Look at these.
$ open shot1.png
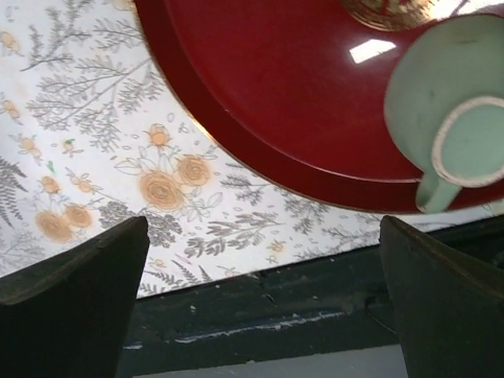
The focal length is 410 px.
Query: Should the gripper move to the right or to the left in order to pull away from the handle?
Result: left
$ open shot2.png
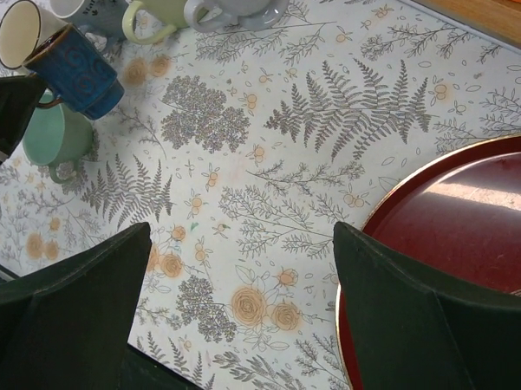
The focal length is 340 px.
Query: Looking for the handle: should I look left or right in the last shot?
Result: left
